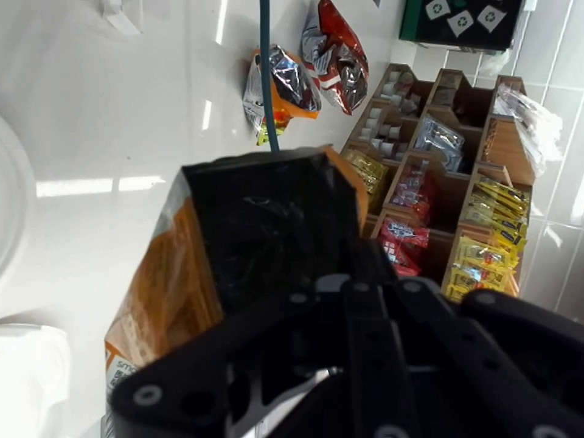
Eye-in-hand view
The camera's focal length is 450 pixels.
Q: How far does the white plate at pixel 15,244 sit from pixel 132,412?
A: 24.8 centimetres
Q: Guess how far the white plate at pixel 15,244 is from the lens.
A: 27.9 centimetres
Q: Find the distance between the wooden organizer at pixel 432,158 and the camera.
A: 93.1 centimetres
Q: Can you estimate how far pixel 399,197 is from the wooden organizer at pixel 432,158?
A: 13.7 centimetres
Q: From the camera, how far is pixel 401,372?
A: 8.6 centimetres
